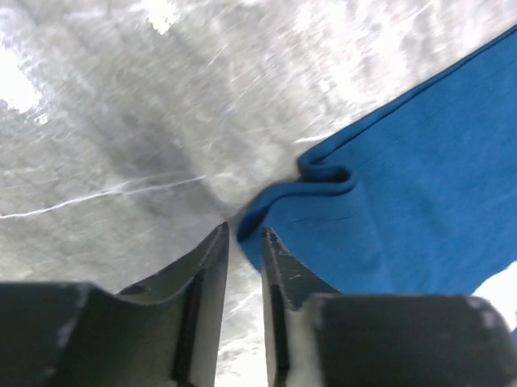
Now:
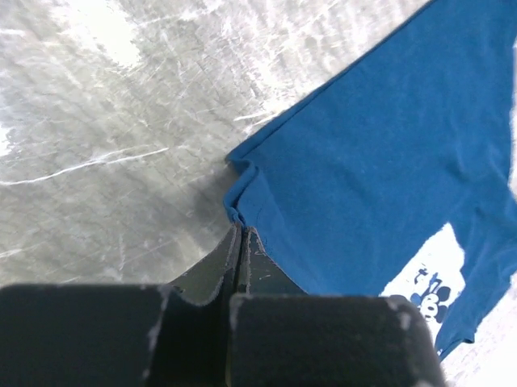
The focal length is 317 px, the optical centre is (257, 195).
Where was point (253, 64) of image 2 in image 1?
[329, 71]
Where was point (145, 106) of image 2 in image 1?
[181, 121]
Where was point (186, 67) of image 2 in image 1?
[240, 71]
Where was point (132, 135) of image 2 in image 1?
[160, 158]
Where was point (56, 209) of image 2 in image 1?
[56, 248]
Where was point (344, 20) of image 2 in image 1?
[457, 14]
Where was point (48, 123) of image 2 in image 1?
[48, 142]
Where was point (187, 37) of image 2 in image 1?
[247, 29]
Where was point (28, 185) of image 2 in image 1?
[19, 220]
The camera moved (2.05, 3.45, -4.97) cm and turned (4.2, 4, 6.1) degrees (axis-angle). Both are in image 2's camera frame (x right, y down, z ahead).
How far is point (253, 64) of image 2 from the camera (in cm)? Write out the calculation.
Match in image 1: (329, 71)
Lens distortion: small
Corrected for the turn = (329, 71) rotated by (-4.2, -4, -6.1) degrees = (293, 93)
Parallax in x = 293 − 253 = 40 px
Pixels from centre = 293 − 257 = 36 px
Depth = (focal length × move right − pixels from centre × move ahead) / parallax = (317 × 2.05 − 36 × (-4.97)) / 40 = (649.85 − (-178.92)) / 40 = 828.77 / 40 = 20.7 cm
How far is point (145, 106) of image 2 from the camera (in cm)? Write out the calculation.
Match in image 1: (181, 121)
Lens distortion: small
Corrected for the turn = (181, 121) rotated by (-4.2, -4, -6.1) degrees = (152, 154)
Parallax in y = 154 − 106 = 48 px
Pixels from centre = 154 − 195 = -41 px
Depth = (focal length × move down − pixels from centre × move ahead) / parallax = (317 × 3.45 − (-41) × (-4.97)) / 48 = (1093.65 − 203.77) / 48 = 889.88 / 48 = 18.5 cm
